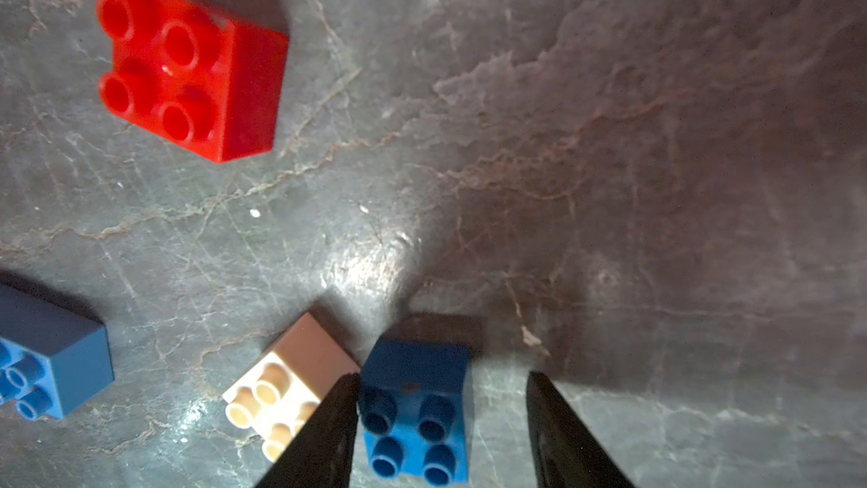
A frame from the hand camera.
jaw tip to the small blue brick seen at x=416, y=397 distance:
8 mm
